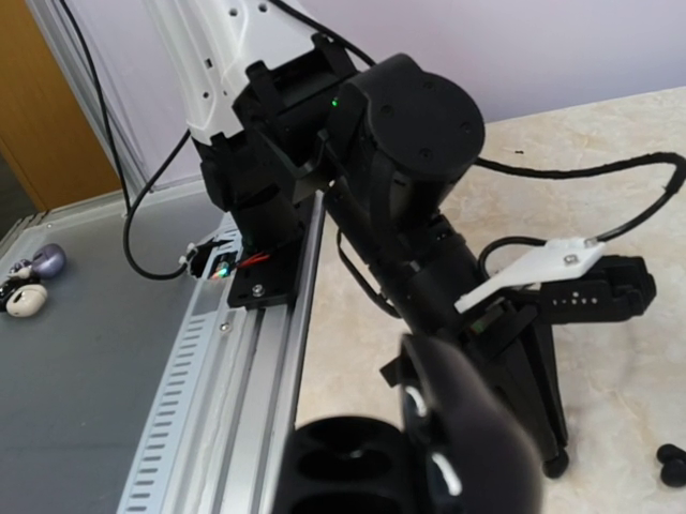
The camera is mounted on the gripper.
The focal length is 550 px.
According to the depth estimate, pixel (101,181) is 56 inches from the camera.
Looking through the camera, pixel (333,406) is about 16 inches away.
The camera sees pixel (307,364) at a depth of 17 inches.
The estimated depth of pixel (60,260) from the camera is 27 inches.
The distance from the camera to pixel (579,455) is 12 inches.
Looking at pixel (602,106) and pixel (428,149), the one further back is pixel (602,106).
